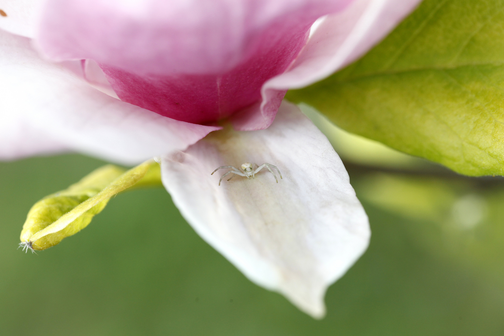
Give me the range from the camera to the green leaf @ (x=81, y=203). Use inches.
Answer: 6.3
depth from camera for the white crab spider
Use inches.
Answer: 5.7
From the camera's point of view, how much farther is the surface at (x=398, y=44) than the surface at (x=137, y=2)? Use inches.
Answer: 2.0
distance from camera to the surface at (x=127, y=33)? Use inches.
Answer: 4.6
